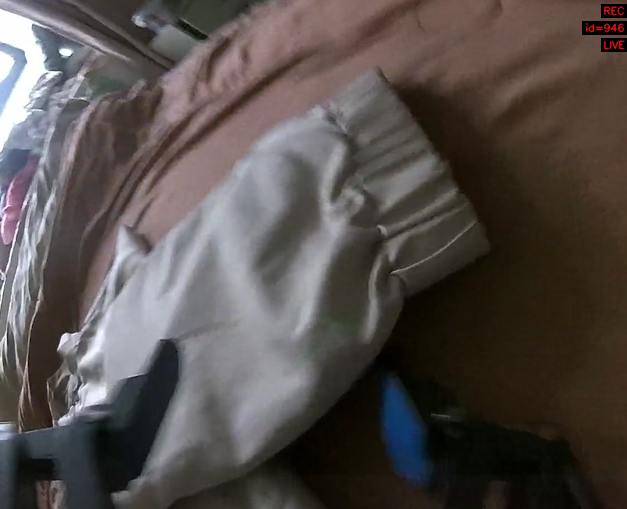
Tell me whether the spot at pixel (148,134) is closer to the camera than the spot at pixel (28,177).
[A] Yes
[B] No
A
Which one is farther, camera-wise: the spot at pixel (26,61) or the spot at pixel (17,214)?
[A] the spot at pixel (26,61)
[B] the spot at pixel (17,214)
A
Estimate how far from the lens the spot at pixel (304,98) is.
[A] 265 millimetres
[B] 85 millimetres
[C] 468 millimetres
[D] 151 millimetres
A
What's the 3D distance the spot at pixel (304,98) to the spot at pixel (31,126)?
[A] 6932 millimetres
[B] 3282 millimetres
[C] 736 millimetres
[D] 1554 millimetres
D
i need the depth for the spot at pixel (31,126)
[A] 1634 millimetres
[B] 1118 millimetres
B
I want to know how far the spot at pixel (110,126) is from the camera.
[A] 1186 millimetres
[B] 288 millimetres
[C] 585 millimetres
C
